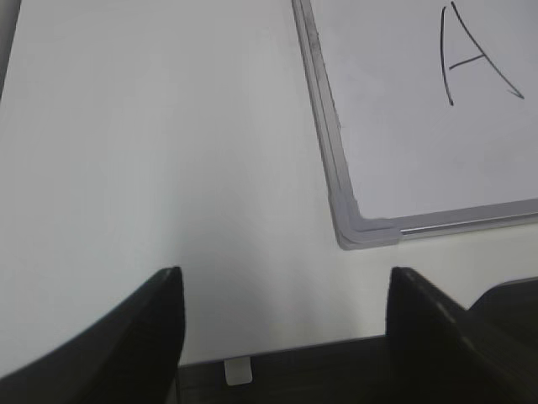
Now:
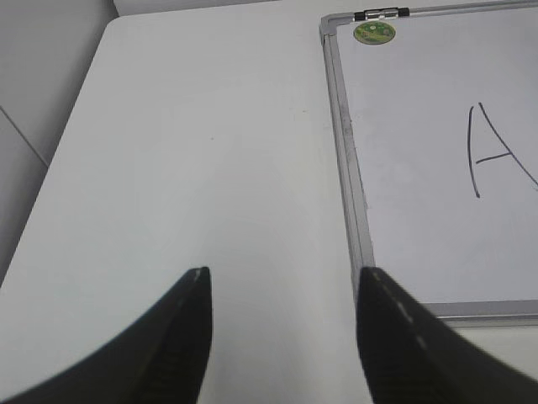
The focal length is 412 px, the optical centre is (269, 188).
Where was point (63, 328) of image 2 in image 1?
[42, 280]
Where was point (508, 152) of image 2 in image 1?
[482, 54]
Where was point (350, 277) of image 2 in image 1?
[327, 197]
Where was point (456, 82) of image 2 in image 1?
out of view
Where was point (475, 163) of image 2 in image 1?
[448, 69]
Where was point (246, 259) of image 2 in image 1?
[221, 192]
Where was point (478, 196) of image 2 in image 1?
[452, 104]
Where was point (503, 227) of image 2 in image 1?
[476, 134]
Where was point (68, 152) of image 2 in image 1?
[14, 95]
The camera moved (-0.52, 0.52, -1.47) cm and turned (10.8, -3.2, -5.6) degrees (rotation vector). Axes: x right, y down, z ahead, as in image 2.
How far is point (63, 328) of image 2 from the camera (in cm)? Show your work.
In image 1: (42, 280)
Lens distortion: small
With the camera's turn undone = (42, 280) rotated by (-10.8, 3.2, 5.6) degrees = (48, 339)
Disparity in x = 48 - 63 = -15 px
Pixels from centre = 48 - 269 = -221 px
Depth = (focal length * move right - pixels from centre * move ahead) / disparity = (412 * (-0.52) - (-221) * (-1.47)) / (-15) = (-214.24 - 324.87) / (-15) = -539.11 / (-15) = 35.9 cm
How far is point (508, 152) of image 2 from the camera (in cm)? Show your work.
In image 1: (482, 54)
Lens distortion: small
With the camera's turn undone = (482, 54) rotated by (-10.8, 3.2, 5.6) degrees = (512, 155)
Disparity in x = 512 - 508 = 4 px, too small to triangulate
Depth: about 42.9 cm
